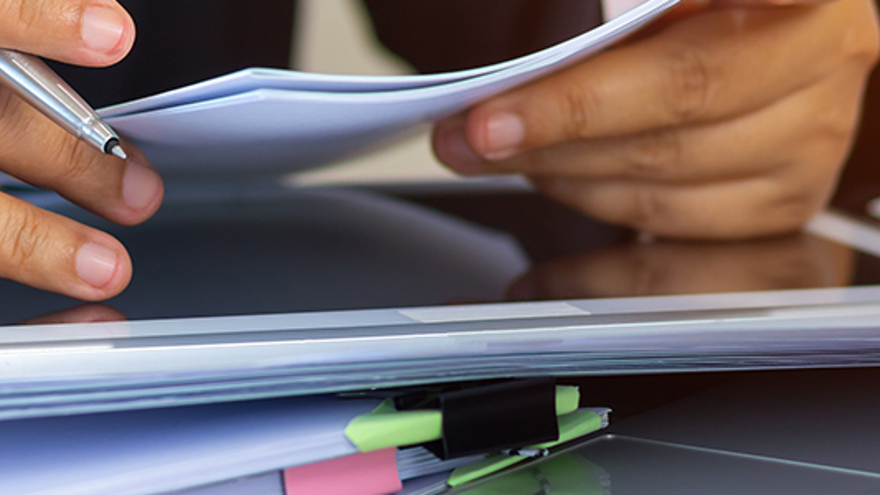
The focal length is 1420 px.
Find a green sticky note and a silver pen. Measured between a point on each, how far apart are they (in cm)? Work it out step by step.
Green sticky note: at (421, 424), depth ~ 22.8 cm
Silver pen: at (38, 89), depth ~ 25.8 cm
Offset in the image plane ~ 9.0 cm
Depth offset = 25.8 - 22.8 = 3.0 cm
Straight-line distance = sqrt(offset in the image plane**2 + depth offset**2) = sqrt(9.0**2 + 3.0**2) = 9.5 cm
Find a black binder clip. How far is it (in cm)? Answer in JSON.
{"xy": [489, 414], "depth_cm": 23.1}
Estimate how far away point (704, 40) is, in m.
0.37
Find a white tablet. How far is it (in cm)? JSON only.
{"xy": [406, 291], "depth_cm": 29.1}
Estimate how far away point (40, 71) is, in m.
0.26
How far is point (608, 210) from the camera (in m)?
0.40
